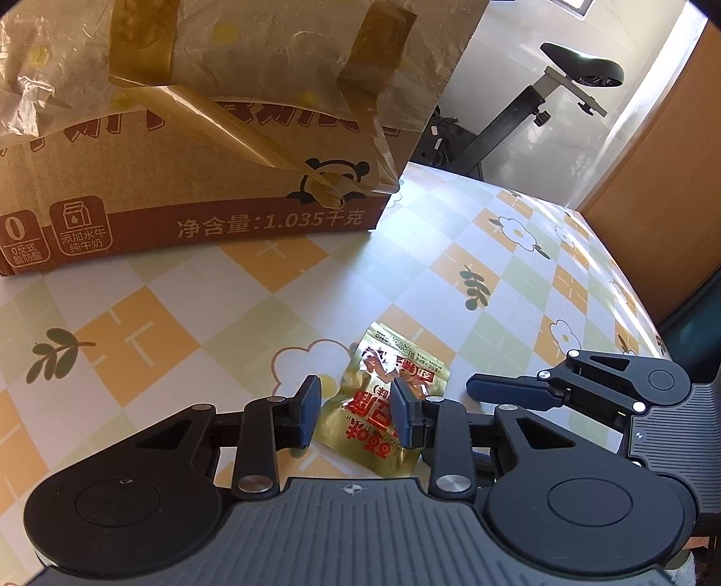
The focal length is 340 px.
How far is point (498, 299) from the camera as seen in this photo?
0.256 meters

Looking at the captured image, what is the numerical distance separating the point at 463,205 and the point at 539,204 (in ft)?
0.667

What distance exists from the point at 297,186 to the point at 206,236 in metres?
0.063

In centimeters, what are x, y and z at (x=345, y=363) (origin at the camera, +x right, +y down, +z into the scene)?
(-0.4, 3.2, 17.9)

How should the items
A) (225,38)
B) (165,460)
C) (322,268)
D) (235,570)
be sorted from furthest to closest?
(322,268) → (225,38) → (165,460) → (235,570)

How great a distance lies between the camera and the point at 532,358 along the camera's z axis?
0.228m

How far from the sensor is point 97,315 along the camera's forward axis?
0.471 feet

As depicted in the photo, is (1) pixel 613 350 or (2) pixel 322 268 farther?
(1) pixel 613 350

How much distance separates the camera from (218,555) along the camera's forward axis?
3.9cm

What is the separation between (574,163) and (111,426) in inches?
56.67

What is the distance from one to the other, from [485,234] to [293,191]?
210 millimetres

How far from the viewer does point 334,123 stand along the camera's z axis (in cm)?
15.9

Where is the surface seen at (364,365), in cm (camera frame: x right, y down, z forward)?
(0.6, 3.1, 17.0)

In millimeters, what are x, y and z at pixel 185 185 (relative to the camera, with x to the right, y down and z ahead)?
(-87, -62, 152)

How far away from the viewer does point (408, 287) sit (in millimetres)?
231

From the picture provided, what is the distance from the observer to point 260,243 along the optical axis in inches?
8.27

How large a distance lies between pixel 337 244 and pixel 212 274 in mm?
90

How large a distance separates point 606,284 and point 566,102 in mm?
1057

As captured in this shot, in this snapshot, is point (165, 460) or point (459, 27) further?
point (459, 27)

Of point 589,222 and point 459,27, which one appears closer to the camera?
point 459,27

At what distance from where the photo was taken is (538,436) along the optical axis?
0.077 m

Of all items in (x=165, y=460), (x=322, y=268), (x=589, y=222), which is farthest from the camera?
(x=589, y=222)

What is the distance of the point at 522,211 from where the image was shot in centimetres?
39.4
